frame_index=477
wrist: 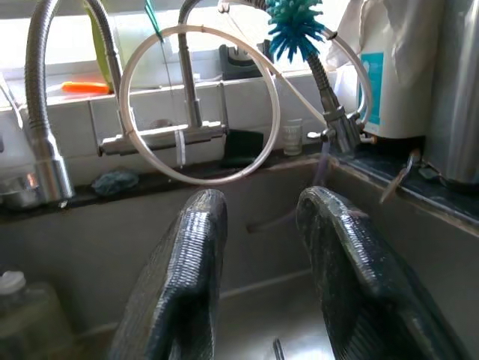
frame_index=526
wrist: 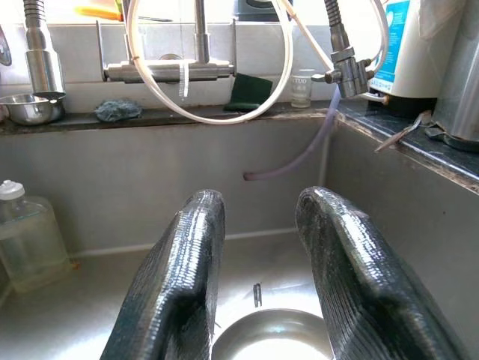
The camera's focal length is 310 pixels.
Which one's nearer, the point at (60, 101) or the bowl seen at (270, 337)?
The bowl seen at (270, 337).
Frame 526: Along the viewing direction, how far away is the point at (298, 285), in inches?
17.9 in.
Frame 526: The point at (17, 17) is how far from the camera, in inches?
16.1 in.
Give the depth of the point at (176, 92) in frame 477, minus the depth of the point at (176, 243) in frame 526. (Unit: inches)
16.0 in.
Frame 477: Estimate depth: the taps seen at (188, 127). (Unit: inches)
17.3 in.
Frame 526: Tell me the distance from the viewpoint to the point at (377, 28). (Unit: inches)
14.5 in.
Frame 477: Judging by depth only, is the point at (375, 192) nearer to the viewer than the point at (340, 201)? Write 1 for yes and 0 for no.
0
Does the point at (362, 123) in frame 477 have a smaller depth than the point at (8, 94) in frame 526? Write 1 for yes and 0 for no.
1
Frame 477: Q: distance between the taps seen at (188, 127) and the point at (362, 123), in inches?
9.5 in.
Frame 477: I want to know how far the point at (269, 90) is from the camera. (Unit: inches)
19.6 in.
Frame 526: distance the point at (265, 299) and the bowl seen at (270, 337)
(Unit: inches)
2.9 in.
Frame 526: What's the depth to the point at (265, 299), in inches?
17.1 in.
